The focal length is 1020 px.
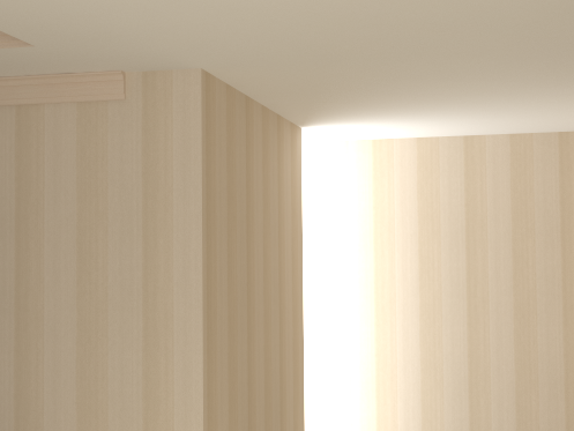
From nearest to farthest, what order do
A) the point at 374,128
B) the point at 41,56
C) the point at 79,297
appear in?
the point at 41,56 < the point at 79,297 < the point at 374,128

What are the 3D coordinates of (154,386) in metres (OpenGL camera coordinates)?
(-0.59, -0.76, -4.61)

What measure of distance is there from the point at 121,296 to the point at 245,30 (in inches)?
56.0

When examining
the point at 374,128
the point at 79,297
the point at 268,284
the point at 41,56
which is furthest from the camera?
the point at 374,128

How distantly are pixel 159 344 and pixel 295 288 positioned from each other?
5.61 feet

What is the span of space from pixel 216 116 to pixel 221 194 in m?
0.37

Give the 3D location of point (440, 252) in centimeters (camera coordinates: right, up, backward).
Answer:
(103, -25, -683)

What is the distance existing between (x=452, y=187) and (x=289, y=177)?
4.27 ft

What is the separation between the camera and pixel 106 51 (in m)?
4.31

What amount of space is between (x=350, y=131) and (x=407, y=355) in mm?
1555

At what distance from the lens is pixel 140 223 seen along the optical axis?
4.67m

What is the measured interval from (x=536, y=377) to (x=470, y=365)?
435mm

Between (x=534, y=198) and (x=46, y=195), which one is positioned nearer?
(x=46, y=195)

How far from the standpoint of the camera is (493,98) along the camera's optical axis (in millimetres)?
5435

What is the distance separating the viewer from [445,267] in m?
6.81

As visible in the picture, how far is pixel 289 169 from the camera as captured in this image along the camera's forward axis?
242 inches

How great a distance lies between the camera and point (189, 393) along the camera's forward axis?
4565mm

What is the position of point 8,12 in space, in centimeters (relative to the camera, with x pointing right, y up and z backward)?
(-98, 72, -369)

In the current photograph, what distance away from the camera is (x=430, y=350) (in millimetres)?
6807

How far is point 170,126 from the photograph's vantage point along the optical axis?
4.66m

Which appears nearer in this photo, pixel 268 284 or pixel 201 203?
pixel 201 203

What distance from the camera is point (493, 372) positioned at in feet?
22.0
